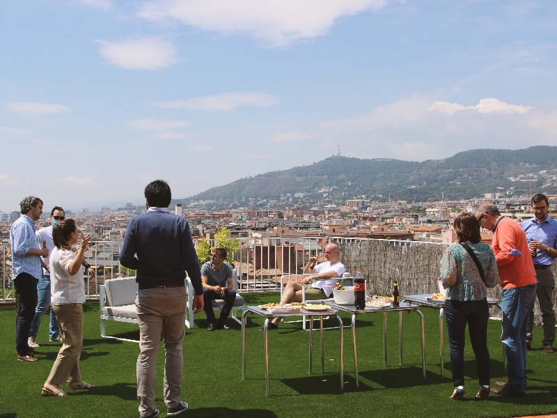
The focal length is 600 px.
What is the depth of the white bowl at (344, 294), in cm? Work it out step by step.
Edge pixels: (333, 295), (354, 295)
Actual size: about 18.1 cm
Size in pixels = 354 - 333 = 21 px
Distance = focal length * actual size / size in pixels = 600 * 18.1 / 21 = 517.1 cm
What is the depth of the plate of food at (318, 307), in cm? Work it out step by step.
Edge pixels: (303, 307), (329, 307)
Actual size: about 22.0 cm
Size in pixels = 329 - 303 = 26 px
Distance = focal length * actual size / size in pixels = 600 * 22.0 / 26 = 507.7 cm
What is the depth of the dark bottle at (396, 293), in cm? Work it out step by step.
Edge pixels: (395, 280), (396, 307)
Actual size: about 22.4 cm
Size in pixels = sqrt((396 - 395)^2 + (307 - 280)^2) = 27 px
Distance = focal length * actual size / size in pixels = 600 * 22.4 / 27 = 497.8 cm
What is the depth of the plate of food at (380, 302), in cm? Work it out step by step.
Edge pixels: (365, 302), (392, 304)
Actual size: about 22.7 cm
Size in pixels = sqrt((392 - 365)^2 + (304 - 302)^2) = 27 px
Distance = focal length * actual size / size in pixels = 600 * 22.7 / 27 = 504.4 cm
